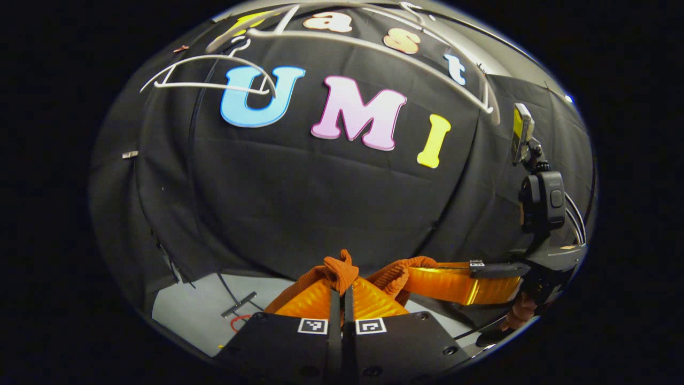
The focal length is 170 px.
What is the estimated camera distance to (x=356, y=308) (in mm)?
88

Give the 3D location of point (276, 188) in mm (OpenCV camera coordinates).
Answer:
(-249, -28, 623)

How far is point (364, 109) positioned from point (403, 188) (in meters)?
0.421

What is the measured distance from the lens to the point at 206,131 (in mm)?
467

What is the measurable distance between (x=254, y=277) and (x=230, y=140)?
3.045 ft

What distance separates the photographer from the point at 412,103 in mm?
607

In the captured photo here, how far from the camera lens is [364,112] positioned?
0.573 meters

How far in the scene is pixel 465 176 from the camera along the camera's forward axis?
82.1cm

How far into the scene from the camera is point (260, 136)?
20.99 inches

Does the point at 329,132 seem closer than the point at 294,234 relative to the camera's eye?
Yes

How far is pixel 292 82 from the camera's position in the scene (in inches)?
19.02

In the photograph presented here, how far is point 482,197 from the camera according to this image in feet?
2.513

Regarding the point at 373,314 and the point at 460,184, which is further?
the point at 460,184

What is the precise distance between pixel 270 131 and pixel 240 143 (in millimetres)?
126

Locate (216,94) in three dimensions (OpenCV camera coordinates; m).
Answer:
(-0.490, -0.448, 0.419)

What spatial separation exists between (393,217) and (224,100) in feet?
3.135

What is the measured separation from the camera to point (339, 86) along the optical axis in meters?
0.518

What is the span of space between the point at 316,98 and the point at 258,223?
2.030ft

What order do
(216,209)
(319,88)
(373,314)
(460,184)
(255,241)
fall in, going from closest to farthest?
(373,314), (319,88), (216,209), (255,241), (460,184)

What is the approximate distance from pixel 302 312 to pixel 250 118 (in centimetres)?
64.8

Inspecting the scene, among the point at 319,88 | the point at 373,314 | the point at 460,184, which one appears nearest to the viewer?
the point at 373,314

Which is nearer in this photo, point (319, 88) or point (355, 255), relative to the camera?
point (319, 88)

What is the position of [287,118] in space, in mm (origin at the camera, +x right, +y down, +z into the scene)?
(-189, -310, 532)
